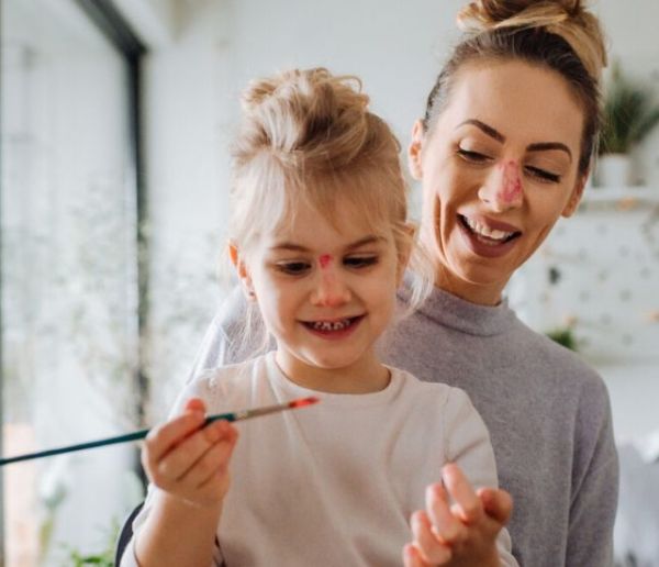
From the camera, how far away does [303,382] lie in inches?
36.7

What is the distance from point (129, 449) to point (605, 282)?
2.33 metres

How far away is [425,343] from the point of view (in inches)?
47.8

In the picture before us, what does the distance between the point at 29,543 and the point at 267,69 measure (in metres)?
2.45

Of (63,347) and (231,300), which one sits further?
(63,347)

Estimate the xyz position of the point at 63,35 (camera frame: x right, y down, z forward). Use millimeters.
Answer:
(-1003, -933, 3555)

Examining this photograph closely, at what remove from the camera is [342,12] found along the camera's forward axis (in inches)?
171

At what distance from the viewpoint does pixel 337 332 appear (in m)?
0.89

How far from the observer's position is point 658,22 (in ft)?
13.8

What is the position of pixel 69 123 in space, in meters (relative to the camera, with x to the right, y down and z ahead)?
(-0.95, -0.59, 3.47)

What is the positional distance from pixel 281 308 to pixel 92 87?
11.0ft

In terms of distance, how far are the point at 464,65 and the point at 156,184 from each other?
11.4 ft

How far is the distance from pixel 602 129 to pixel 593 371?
371 millimetres

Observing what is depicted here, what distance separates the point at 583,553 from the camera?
124 centimetres

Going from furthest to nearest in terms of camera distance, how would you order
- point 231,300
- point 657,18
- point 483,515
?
point 657,18
point 231,300
point 483,515

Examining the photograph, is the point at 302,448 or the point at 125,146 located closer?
the point at 302,448

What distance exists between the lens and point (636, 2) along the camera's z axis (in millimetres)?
4172

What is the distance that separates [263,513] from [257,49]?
3844mm

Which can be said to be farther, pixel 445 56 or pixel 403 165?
pixel 445 56

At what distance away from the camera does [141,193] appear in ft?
14.7

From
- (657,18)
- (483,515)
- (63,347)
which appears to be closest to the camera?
(483,515)

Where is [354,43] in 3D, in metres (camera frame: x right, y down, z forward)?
(0.11, -1.10, 4.32)

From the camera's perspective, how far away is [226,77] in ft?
14.6
